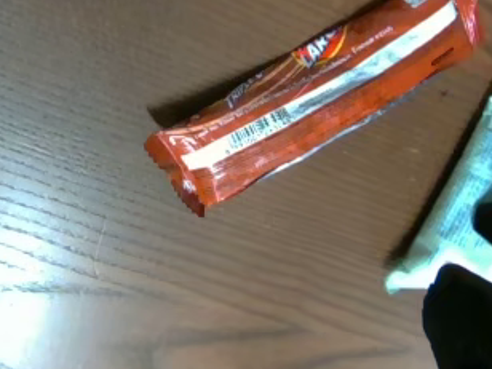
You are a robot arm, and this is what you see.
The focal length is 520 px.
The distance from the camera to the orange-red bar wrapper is 0.244 m.
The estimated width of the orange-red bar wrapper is 0.047 m.
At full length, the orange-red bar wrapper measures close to 0.172 m.
